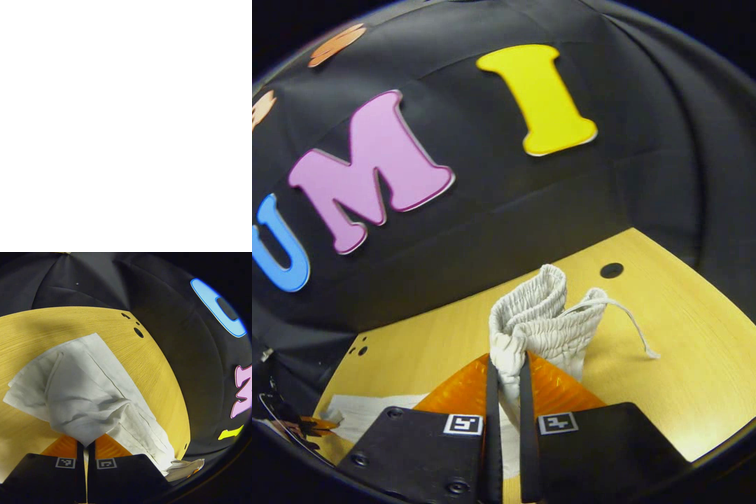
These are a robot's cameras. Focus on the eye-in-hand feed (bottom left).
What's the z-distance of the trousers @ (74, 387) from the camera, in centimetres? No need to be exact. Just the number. 13
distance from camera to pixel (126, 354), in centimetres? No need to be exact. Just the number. 25
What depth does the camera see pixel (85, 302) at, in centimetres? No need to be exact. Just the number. 36
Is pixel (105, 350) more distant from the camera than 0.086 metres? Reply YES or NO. YES
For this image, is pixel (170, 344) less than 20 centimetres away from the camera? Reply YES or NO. NO
